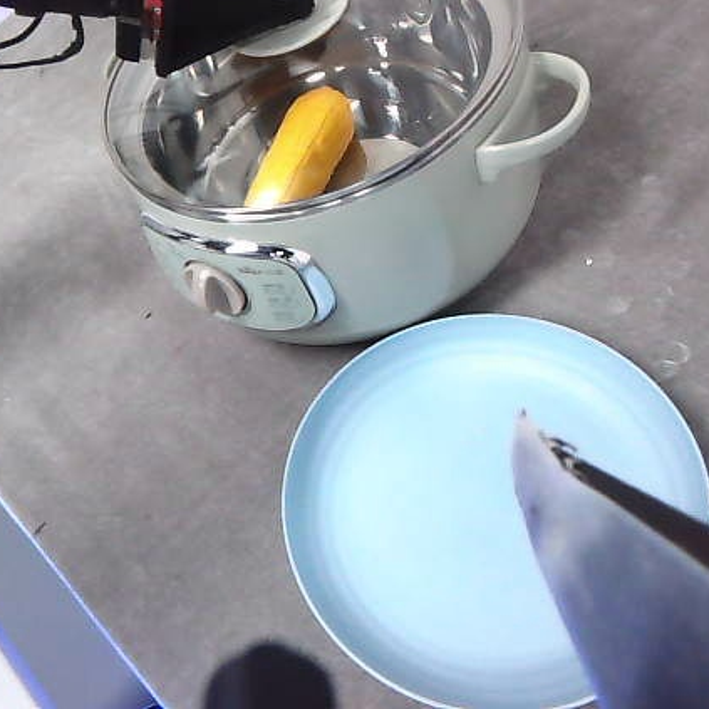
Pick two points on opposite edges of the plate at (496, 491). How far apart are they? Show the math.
True span ≈ 20.1 cm
Edges: (370, 672), (596, 339)
Span in the image = √((596 − 370)² + (672 − 339)²) = 402 px
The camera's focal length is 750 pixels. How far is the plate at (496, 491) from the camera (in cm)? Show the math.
Distance from the camera = focal length × true span / span in the image = 750 × 20.1 / 402 = 37.5 cm
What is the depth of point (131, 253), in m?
0.583
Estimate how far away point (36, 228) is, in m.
0.637
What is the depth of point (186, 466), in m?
0.459
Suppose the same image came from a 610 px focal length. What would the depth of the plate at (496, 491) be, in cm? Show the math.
Distance from the camera = focal length × true span / span in the image = 610 × 20.1 / 402 = 30.5 cm
